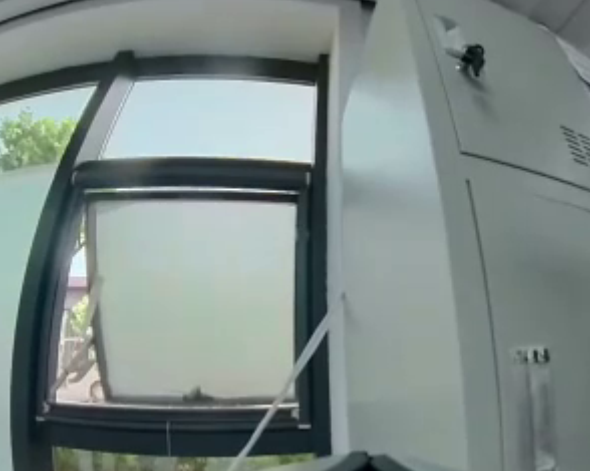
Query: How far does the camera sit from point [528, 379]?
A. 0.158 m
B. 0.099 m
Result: A
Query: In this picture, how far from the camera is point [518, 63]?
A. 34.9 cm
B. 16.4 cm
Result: A
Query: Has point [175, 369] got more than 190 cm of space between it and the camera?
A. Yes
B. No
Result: B
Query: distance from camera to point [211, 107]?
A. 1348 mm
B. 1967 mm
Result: A
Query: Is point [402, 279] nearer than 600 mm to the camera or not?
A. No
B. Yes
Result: B
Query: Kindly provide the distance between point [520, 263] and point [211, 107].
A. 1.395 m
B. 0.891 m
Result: A
